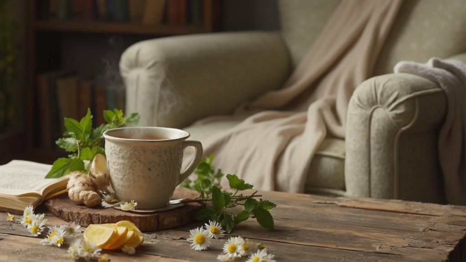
I'd like the distance from the camera to the white ceramic mug. Answer in meters.
1.10 m
Depth estimate for the yellow citrus slice located at (99, 234), please. Answer in meters.
1.02 m
Guess how far the ginger root located at (89, 183) is from the lens. Answer in meters.
1.14 m
Which is further off, the mint sprig located at (86, 139) or the book on shelf located at (49, 107)?
The book on shelf
Is the wooden slice coaster further away from the camera than point (447, 181)?
No
What's the as-the-crow-flies distance from the yellow citrus slice located at (99, 234) to the book on shelf located at (49, 107), in meters?
1.74 m
Which is the more distant of point (231, 87) and point (463, 166)?
Point (231, 87)
depth of point (282, 185)
Answer in meters.
1.72 m
